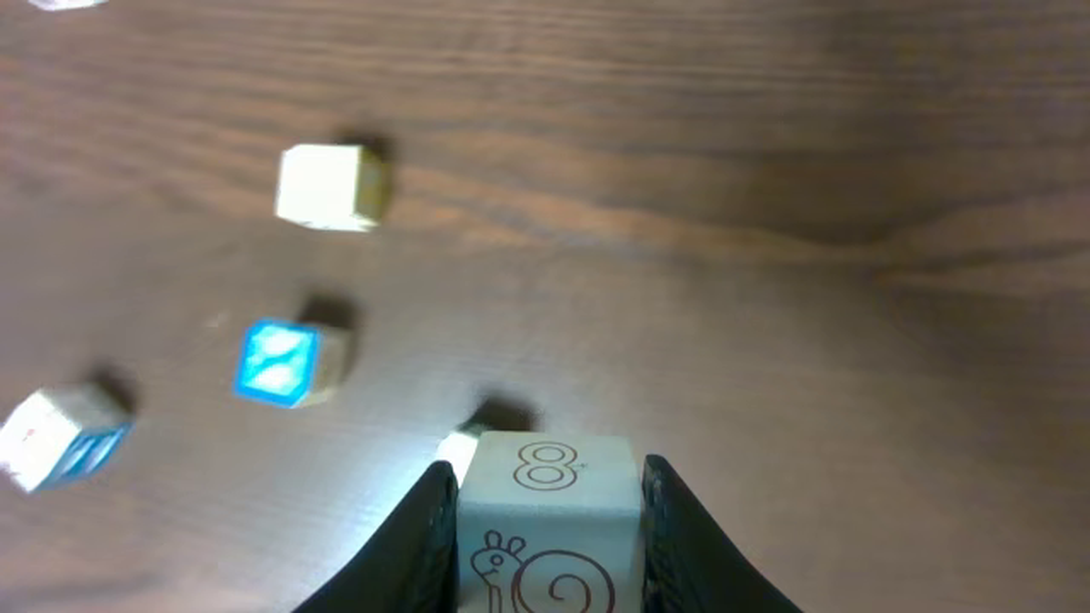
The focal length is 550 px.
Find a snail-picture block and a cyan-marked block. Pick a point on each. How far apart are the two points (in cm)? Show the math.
Snail-picture block: pixel (550, 496), depth: about 8.4 cm
Cyan-marked block: pixel (293, 360), depth: about 23.0 cm
Offset across the image: about 10.5 cm
Depth offset = 23.0 - 8.4 = 14.6 cm
Straight-line distance = sqrt(offset across the image^2 + depth offset^2) = sqrt(10.5^2 + 14.6^2) = 18.0 cm
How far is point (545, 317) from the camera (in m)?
0.25
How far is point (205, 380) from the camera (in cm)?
26.9
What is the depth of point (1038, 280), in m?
0.22
